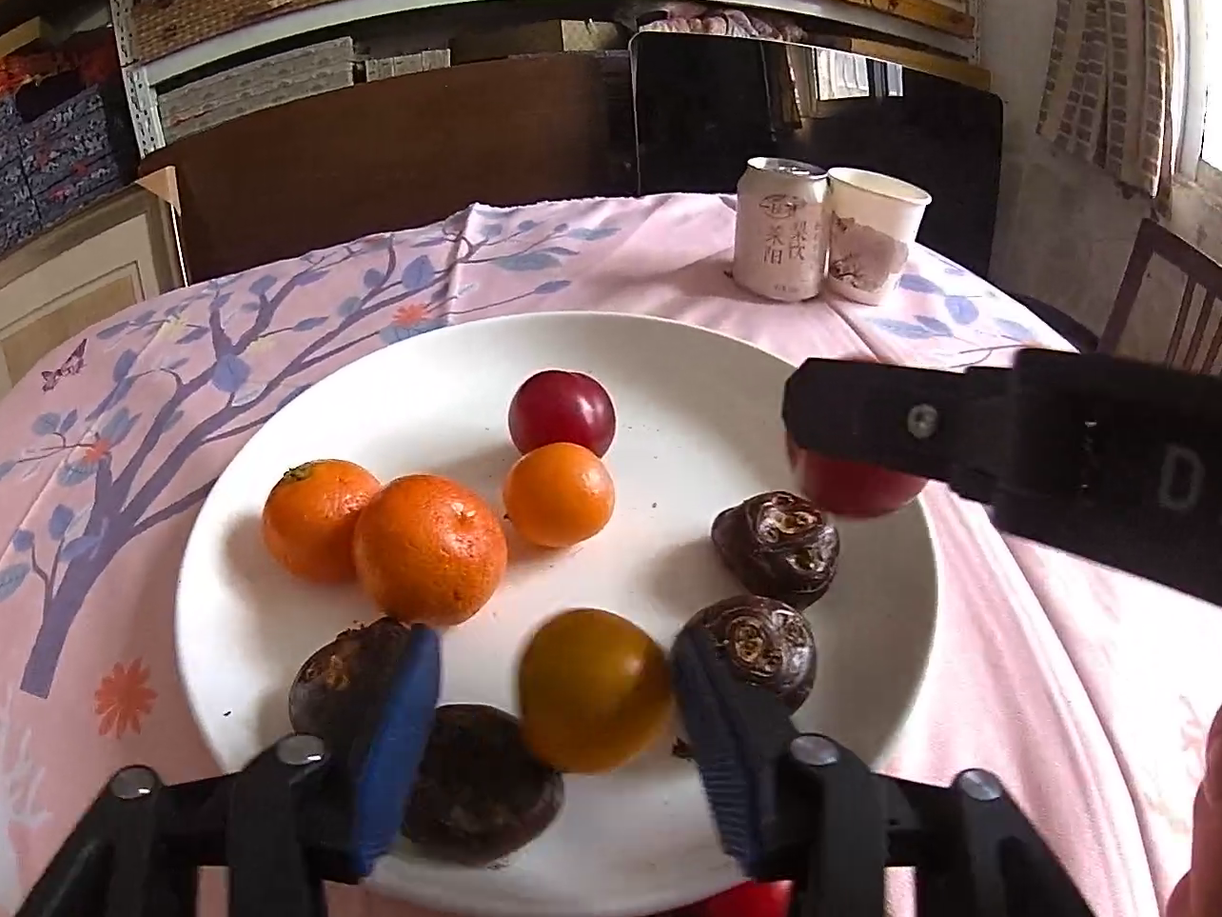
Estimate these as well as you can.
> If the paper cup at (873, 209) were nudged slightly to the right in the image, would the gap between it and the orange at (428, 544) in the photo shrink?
No.
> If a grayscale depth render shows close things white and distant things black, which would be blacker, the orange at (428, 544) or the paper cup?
The paper cup.
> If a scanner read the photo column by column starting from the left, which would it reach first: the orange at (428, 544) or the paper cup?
The orange.
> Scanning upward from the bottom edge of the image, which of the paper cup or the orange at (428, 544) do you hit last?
The paper cup.
